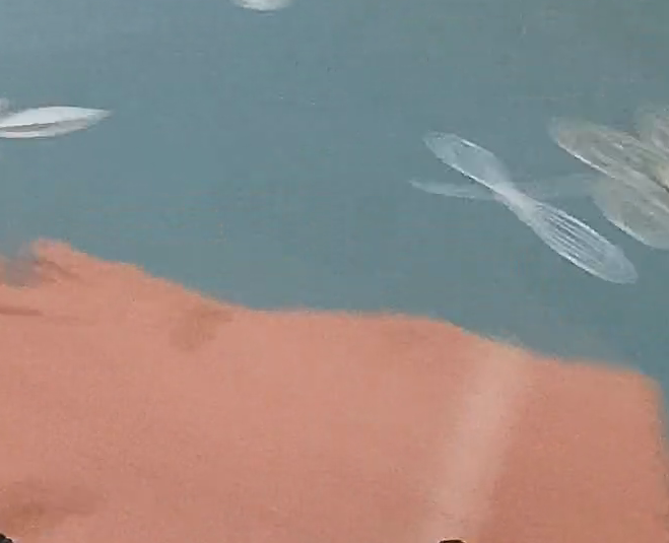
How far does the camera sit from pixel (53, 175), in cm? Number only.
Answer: 36.4
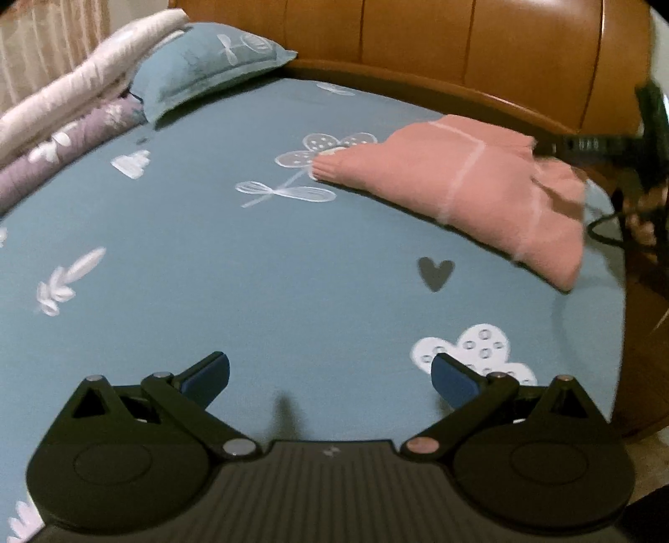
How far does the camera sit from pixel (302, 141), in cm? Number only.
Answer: 45.8
